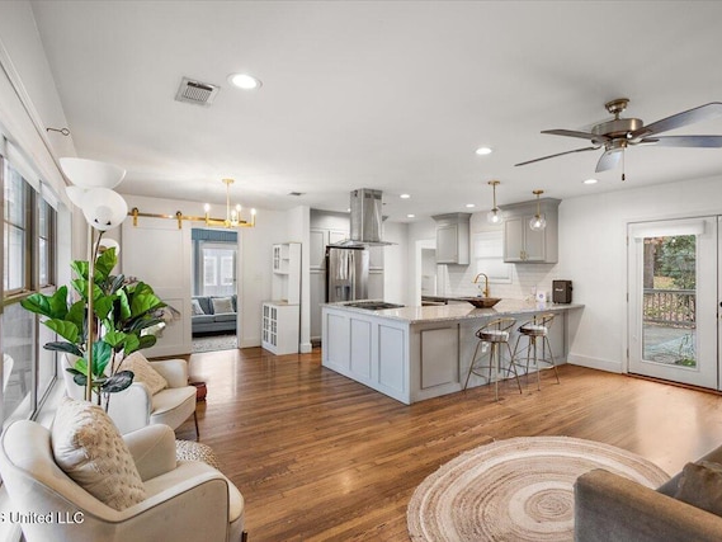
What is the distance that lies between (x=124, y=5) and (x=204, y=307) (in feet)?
23.9

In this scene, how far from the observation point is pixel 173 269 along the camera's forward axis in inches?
246

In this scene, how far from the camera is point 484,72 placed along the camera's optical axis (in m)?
2.10

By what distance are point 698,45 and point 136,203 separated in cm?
655

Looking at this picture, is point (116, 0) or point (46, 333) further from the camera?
point (46, 333)

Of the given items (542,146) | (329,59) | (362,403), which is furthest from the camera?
(362,403)

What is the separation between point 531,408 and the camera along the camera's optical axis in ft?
12.5

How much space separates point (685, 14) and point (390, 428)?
3.29 meters

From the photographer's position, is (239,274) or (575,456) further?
(239,274)

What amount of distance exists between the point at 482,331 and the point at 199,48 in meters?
3.63

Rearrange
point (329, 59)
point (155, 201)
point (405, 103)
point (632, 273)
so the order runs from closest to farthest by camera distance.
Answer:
point (329, 59) → point (405, 103) → point (632, 273) → point (155, 201)

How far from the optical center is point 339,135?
3.16 meters

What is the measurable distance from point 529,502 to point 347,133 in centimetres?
292

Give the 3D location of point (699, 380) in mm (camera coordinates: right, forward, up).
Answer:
(4094, 4368, -1318)

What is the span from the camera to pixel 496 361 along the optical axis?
177 inches

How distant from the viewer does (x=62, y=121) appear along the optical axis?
111 inches

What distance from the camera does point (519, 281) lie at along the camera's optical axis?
636cm

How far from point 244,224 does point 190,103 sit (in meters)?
2.31

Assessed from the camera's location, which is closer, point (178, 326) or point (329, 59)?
point (329, 59)

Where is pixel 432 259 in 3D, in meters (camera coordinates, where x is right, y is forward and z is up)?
(1.99, 10.39, 0.31)

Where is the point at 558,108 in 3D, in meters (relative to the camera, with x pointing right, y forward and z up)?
(1.37, 2.54, 1.12)

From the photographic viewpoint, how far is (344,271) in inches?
277

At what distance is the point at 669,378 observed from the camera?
4638 mm
